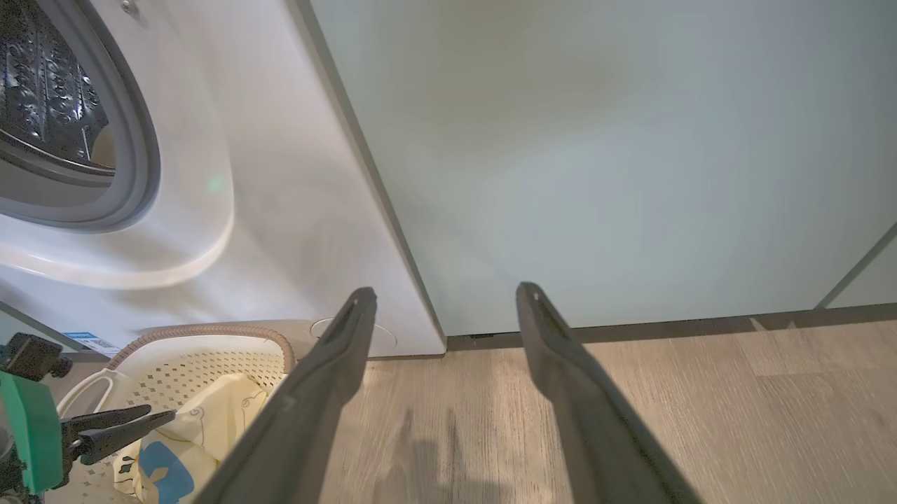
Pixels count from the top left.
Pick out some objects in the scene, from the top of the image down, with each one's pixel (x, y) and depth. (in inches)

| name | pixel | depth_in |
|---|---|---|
| pale green cabinet | [631, 161] | 9.2 |
| white washing machine | [164, 163] | 10.8 |
| white laundry basket | [162, 369] | 18.9 |
| cream cloth | [171, 465] | 14.9 |

